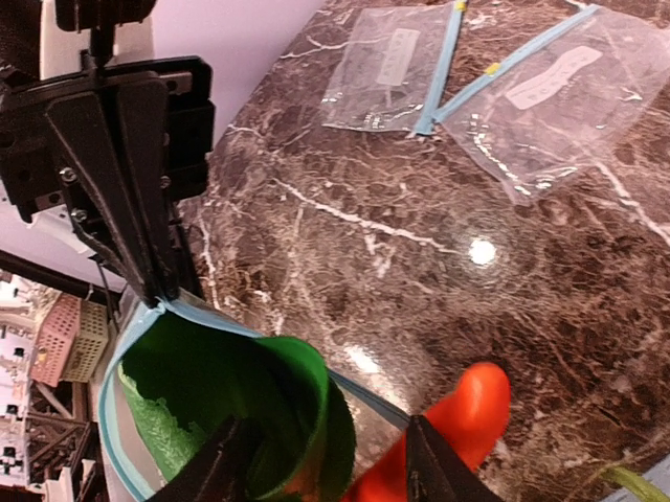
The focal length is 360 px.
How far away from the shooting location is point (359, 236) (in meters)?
0.313

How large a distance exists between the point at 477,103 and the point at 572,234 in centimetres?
13.7

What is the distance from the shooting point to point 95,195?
93 mm

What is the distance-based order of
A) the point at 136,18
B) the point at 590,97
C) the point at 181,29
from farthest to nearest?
the point at 181,29, the point at 590,97, the point at 136,18

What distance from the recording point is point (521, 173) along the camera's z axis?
22.2 centimetres

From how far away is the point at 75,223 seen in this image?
0.401 ft

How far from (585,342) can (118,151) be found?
243mm

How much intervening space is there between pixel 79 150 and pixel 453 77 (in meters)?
0.317

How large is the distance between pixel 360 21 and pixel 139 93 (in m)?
0.441

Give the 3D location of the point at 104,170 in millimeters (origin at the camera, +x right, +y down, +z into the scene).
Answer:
(-68, -25, 95)

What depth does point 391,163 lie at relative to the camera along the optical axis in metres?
0.317

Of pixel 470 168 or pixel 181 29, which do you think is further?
pixel 181 29

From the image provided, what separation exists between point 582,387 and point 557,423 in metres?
0.025

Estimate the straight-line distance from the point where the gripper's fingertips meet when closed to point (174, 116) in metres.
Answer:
0.140

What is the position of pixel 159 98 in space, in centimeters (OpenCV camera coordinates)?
(-6.0, -5.5, 11.3)

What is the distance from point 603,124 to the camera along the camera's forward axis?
188 millimetres

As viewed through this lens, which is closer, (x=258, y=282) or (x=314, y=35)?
(x=258, y=282)

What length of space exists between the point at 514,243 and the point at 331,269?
0.162m

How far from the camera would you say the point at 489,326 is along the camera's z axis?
0.689 ft

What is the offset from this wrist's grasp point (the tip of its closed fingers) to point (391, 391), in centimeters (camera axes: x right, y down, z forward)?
(4.7, 4.9, 14.8)

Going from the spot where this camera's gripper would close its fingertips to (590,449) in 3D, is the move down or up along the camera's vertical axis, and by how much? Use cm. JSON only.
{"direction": "down", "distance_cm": 5.7}

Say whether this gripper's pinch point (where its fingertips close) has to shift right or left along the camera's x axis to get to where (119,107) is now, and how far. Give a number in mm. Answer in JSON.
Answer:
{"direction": "left", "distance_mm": 72}

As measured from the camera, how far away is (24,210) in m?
0.124

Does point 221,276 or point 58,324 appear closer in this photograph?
point 221,276

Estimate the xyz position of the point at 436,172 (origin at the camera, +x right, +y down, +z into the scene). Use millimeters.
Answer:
(91, -65, 279)

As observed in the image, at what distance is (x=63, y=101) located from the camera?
0.094 metres

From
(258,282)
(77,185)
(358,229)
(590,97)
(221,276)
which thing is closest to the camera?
(77,185)
